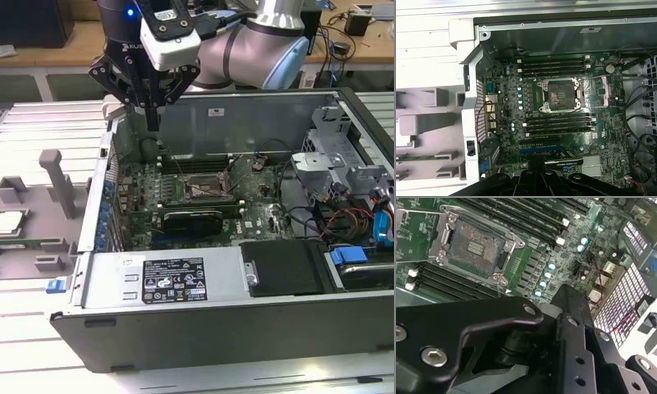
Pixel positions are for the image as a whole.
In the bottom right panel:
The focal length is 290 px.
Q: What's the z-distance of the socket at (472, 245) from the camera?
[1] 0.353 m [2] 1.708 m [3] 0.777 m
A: [1]
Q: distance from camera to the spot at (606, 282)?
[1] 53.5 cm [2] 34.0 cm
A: [2]
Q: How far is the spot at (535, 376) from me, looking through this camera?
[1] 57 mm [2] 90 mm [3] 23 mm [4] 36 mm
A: [2]
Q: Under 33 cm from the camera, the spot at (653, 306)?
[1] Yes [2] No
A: [1]
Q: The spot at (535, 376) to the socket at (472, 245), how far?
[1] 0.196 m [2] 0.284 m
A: [2]
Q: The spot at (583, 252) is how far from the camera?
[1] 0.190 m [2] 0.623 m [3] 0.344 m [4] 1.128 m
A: [3]
